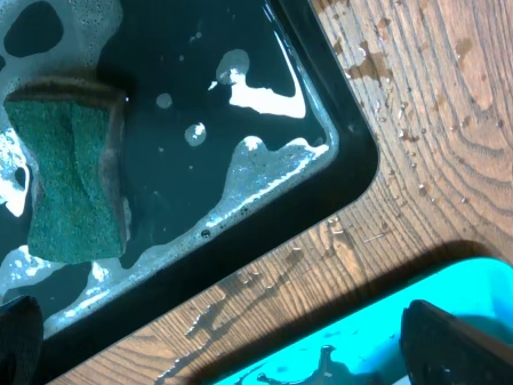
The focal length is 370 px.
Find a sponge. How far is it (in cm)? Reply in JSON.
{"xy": [71, 178], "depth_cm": 18.4}
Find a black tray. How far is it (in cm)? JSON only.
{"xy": [312, 81], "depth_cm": 20.3}
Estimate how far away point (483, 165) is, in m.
0.253
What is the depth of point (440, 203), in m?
0.262
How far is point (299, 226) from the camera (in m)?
0.208
